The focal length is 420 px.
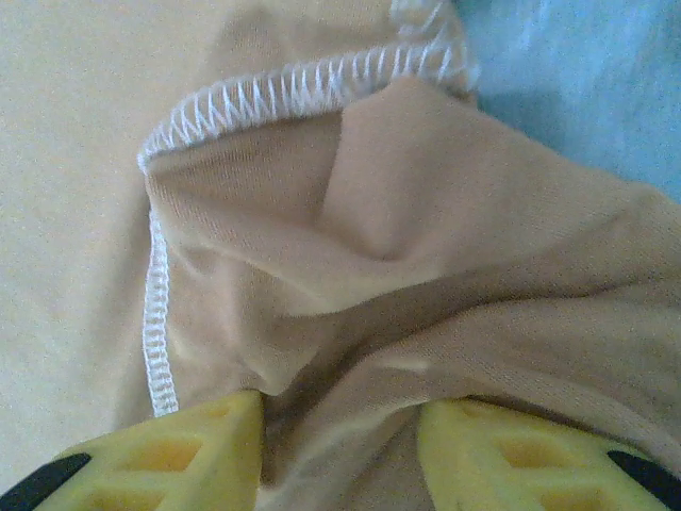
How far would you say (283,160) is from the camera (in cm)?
7.9

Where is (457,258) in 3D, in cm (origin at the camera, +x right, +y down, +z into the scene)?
(1.9, 0.1, 7.0)

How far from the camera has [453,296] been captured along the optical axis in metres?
0.076

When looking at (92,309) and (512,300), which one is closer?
(512,300)

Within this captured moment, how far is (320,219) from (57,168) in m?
0.074

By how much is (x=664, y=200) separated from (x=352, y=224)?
0.052 meters

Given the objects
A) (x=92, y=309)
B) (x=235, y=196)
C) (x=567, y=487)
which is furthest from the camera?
(x=92, y=309)

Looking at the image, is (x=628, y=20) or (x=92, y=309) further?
(x=92, y=309)

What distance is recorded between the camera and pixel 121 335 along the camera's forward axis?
0.110 metres

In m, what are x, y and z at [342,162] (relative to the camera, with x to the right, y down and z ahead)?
(-0.001, -0.016, 0.077)

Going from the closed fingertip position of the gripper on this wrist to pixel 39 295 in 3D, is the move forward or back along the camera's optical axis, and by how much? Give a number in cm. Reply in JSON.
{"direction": "forward", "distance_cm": 2.2}

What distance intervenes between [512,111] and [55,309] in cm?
12.4

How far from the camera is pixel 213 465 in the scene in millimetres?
62

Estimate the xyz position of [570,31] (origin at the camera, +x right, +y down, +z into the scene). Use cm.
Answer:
(3.7, -3.6, 6.8)

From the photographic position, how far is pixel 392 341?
3.16 inches

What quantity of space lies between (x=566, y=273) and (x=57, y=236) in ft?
0.394

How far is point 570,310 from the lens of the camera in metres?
0.069

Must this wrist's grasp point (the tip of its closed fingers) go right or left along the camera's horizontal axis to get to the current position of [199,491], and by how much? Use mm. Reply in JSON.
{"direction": "left", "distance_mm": 20}

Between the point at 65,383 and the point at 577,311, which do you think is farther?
the point at 65,383

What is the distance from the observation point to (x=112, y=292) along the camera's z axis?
0.107 m

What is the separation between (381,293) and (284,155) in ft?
0.104

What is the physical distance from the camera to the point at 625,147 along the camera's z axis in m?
0.069

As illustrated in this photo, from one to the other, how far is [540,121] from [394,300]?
0.041 meters

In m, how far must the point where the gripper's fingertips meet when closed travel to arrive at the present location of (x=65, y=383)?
0.086

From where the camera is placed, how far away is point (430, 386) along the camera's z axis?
2.90 inches

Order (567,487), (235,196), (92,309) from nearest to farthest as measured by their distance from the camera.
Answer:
(567,487), (235,196), (92,309)

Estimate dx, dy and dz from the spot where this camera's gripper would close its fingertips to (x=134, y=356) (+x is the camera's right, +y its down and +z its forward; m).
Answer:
(-0.056, -0.007, 0.017)
